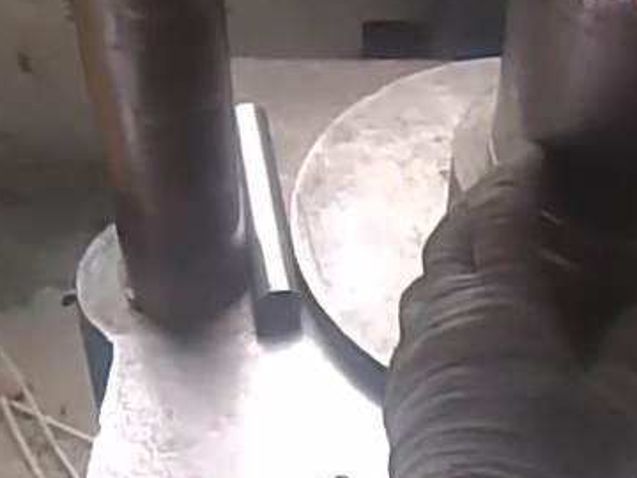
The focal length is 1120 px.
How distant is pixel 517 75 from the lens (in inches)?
18.40

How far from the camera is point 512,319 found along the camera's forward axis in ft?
1.321

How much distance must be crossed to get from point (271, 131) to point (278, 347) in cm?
15.8

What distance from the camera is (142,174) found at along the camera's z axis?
0.512m

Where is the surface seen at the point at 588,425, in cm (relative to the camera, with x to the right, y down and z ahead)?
(9.0, 6.3, 38.2)

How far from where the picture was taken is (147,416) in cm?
52.8

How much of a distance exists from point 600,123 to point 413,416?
0.134 meters

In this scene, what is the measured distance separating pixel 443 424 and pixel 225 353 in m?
0.186

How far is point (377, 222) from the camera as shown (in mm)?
596

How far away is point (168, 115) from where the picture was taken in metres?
0.495

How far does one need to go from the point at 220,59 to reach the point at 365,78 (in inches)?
9.15

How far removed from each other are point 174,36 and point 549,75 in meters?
0.154

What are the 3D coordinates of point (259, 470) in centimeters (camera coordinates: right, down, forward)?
(-2.7, 10.5, 51.0)

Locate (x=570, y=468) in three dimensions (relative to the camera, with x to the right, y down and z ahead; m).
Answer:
(0.084, 0.076, 0.378)

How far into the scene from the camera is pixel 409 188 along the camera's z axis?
614 millimetres

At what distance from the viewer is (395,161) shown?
0.626m

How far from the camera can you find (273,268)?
571 mm

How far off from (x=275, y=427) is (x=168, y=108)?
6.20 inches
